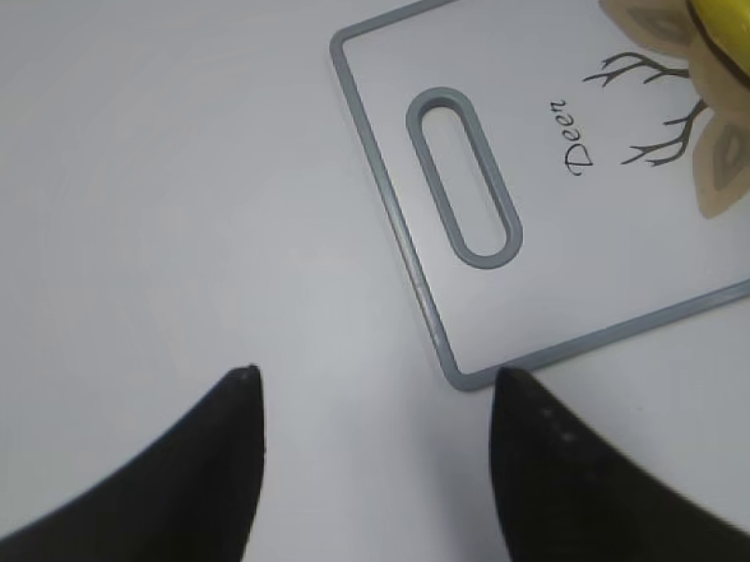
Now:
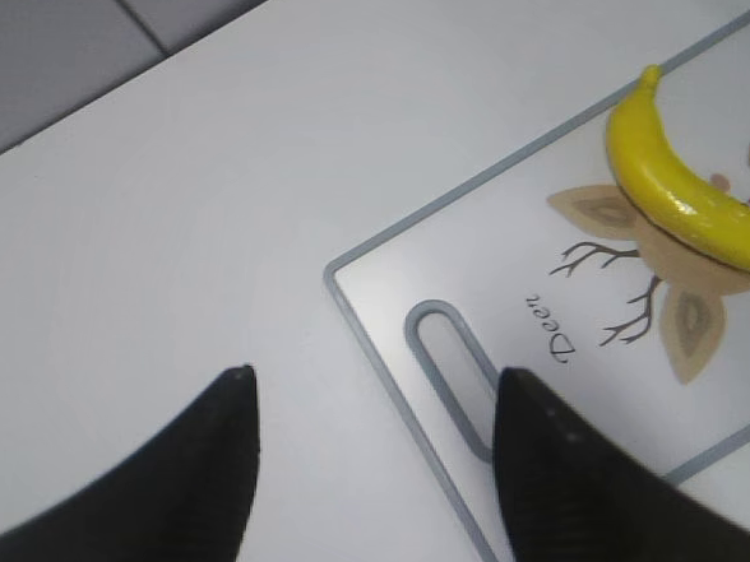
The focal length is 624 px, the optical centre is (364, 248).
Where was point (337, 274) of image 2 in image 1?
[345, 44]
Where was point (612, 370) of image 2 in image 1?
[631, 191]
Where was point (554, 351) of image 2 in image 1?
[568, 161]
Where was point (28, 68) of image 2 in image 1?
out of view
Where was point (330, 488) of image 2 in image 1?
[293, 266]
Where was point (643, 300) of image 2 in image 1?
[682, 123]
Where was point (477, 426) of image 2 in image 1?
[467, 227]
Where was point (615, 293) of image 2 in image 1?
[652, 112]
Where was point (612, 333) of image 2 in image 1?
[639, 152]
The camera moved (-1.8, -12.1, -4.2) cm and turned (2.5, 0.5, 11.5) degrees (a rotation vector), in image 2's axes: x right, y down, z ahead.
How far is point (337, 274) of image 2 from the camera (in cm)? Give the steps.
In image 1: (345, 44)
Lens distortion: small
Without the rotation = (345, 44) rotated by (-2.5, -0.5, -11.5) degrees = (303, 82)
Shift in y = 82 - 274 = -192 px
Pixels from centre = 82 - 248 = -166 px
Depth = (focal length × move down - pixels from centre × move ahead) / shift = (624 × (-12.1) - (-166) × (-4.2)) / (-192) = (-7550.4 - 697.2) / (-192) = -8247.6 / (-192) = 43.0 cm
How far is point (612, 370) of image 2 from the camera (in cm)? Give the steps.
In image 1: (631, 191)
Lens distortion: small
Without the rotation = (631, 191) rotated by (-2.5, -0.5, -11.5) degrees = (609, 167)
Shift in y = 167 - 370 = -203 px
Pixels from centre = 167 - 248 = -81 px
Depth = (focal length × move down - pixels from centre × move ahead) / shift = (624 × (-12.1) - (-81) × (-4.2)) / (-203) = (-7550.4 - 340.2) / (-203) = -7890.6 / (-203) = 38.9 cm
